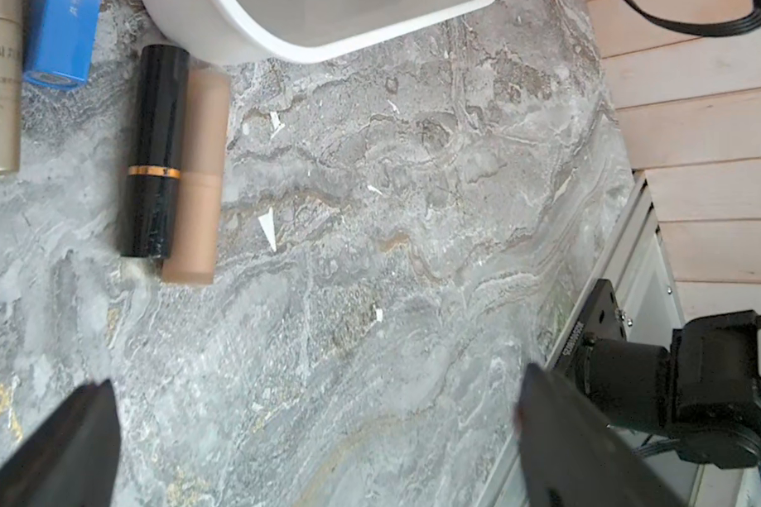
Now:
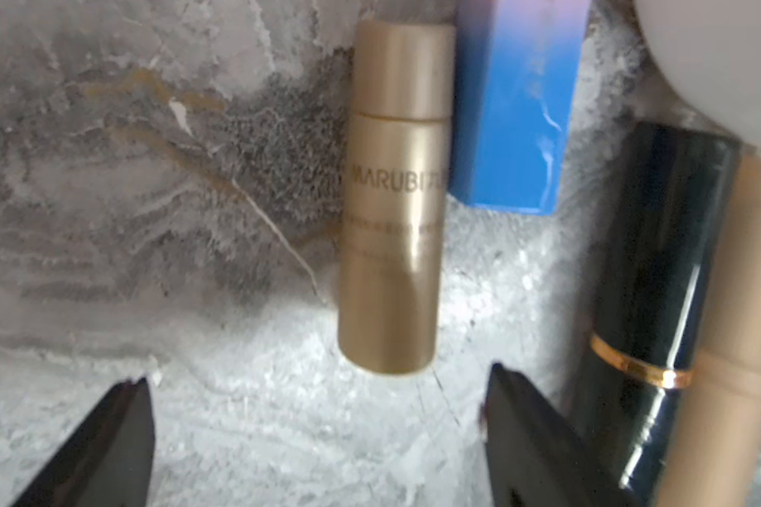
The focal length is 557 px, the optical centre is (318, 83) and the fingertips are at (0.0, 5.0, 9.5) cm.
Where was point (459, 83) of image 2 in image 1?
[29, 13]
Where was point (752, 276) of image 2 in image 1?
[201, 126]
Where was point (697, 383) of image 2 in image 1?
[182, 185]
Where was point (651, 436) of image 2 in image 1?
[157, 205]
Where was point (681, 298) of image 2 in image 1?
[162, 121]
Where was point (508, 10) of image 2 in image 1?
out of view
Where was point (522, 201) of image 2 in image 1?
[71, 72]
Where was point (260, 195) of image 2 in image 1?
out of view
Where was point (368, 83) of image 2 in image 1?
out of view
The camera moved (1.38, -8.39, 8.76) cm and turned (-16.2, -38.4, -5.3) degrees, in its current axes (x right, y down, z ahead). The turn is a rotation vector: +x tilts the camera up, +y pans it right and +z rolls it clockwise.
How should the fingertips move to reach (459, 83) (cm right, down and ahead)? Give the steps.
Match in image 1: (29, 13)
Lens distortion: small
Corrected for the turn = (29, 13) rotated by (16.2, 38.4, 5.3) degrees = (437, -157)
Disparity in y = -157 - 83 = -240 px
Pixels from centre = -157 - 83 = -240 px
Depth = (focal length × move down - pixels from centre × move ahead) / disparity = (557 × (-8.39) - (-240) × 8.76) / (-240) = (-4673.23 - (-2102.4)) / (-240) = -2570.83 / (-240) = 10.7 cm
Right of the camera = (x - centre x) × depth / focal length = (459 - 318) × 10.7 / 557 = 2.7 cm
Down from the camera = (y - centre y) × depth / focal length = (83 - 83) × 10.7 / 557 = 0.0 cm
Offset = (right, down, depth) - fingertips = (2.7, 0.0, 10.7) - (0.0, 5.0, 9.5) = (2.7, -5.0, 1.2) cm
Between the fingers? no
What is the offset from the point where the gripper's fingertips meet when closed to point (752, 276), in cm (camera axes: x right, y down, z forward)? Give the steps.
Match in image 1: (201, 126)
Lens distortion: small
Corrected for the turn = (201, 126) rotated by (16.2, 38.4, 5.3) degrees = (605, -36)
Disparity in y = -36 - 276 = -312 px
Pixels from centre = -36 - 83 = -119 px
Depth = (focal length × move down - pixels from centre × move ahead) / disparity = (557 × (-8.39) - (-119) × 8.76) / (-312) = (-4673.23 - (-1042.44)) / (-312) = -3630.79 / (-312) = 11.6 cm
Right of the camera ≈ 9.1 cm
Down from the camera ≈ 3.8 cm
Offset = (right, down, depth) - fingertips = (9.1, 3.8, 11.6) - (0.0, 5.0, 9.5) = (9.1, -1.2, 2.1) cm
Between the fingers? no
